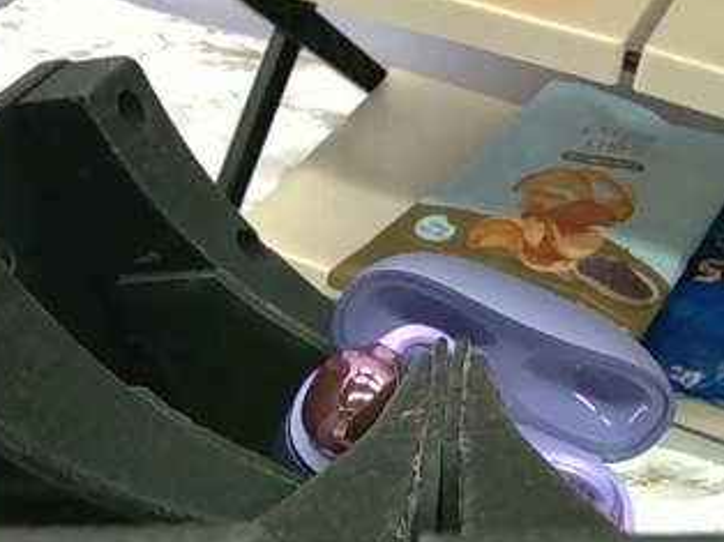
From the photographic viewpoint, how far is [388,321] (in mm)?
158

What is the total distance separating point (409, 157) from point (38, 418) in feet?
1.841

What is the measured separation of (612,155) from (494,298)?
483 millimetres

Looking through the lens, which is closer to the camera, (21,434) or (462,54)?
(21,434)

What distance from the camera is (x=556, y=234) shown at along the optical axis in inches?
21.94

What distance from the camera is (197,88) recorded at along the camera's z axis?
0.785 meters

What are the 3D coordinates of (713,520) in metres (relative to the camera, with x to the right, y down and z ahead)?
(0.192, 0.137, 0.474)

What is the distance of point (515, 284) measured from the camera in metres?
0.158

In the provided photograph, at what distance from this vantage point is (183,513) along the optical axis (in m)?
0.129

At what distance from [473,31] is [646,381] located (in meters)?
0.295

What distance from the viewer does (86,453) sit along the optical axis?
125 mm

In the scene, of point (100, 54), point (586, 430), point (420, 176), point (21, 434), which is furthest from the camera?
point (100, 54)

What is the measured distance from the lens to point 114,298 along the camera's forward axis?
172 millimetres

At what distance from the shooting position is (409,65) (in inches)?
29.96

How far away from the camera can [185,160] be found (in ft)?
0.561

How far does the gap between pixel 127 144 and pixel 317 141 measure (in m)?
0.578

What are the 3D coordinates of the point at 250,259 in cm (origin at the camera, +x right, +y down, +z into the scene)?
(-2.0, -0.2, 17.1)

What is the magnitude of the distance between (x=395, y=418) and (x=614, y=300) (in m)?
0.417

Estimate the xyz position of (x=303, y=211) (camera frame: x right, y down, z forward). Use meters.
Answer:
(-0.038, -0.041, 0.624)

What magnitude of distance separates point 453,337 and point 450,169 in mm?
506

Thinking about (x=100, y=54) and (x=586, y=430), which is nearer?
(x=586, y=430)

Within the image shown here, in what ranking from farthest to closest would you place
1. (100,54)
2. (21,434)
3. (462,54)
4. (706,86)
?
(100,54), (462,54), (706,86), (21,434)

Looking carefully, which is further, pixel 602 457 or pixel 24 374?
pixel 602 457
